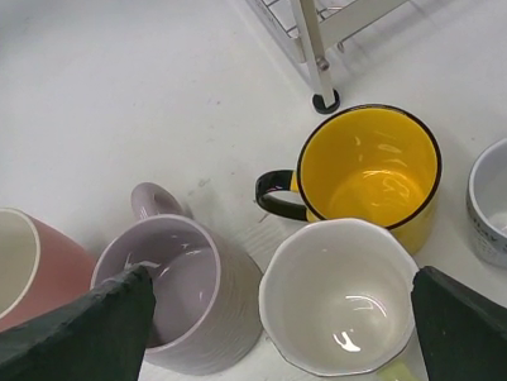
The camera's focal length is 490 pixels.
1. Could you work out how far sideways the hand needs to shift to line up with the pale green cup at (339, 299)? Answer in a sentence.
To line the gripper up with the pale green cup at (339, 299), it needs to move 3.8 centimetres to the right.
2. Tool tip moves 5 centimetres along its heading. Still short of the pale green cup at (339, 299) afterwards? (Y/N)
Y
